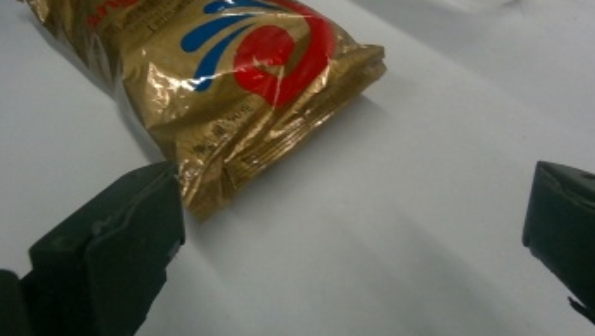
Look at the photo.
Question: Would you say the spot at pixel (131, 144) sits under 30 centimeters away from the camera? Reply YES or NO.
Answer: YES

Question: How far away from the viewer does the bag located at (215, 59) sit, in cm? Reply in plain English.
Answer: Maybe 14.1 centimeters.

Question: Between the spot at pixel (12, 74) and the spot at pixel (132, 184), which is further from where the shot was taken? Reply in plain English.
Answer: The spot at pixel (12, 74) is farther.

